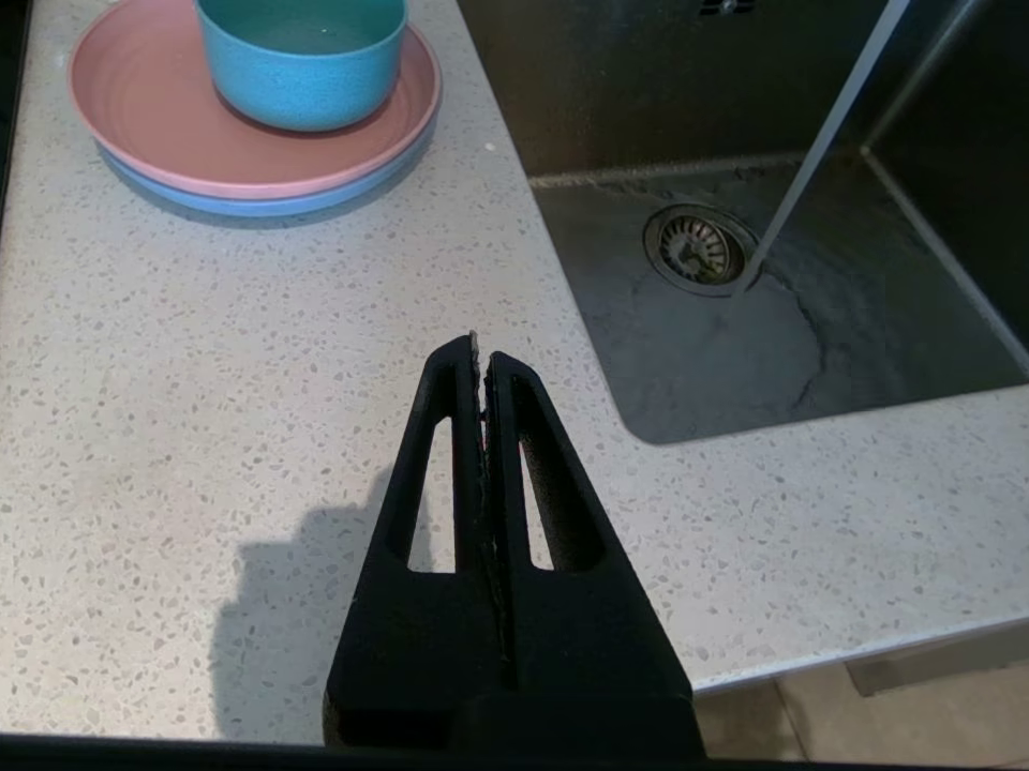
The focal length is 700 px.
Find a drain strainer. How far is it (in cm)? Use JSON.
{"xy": [698, 242], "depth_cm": 65.7}
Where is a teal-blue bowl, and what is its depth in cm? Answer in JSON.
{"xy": [293, 81], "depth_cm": 33.4}
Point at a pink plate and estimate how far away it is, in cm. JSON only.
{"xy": [160, 119], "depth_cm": 35.8}
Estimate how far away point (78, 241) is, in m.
0.323
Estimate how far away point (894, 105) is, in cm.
69.1
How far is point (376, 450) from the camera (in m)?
0.276
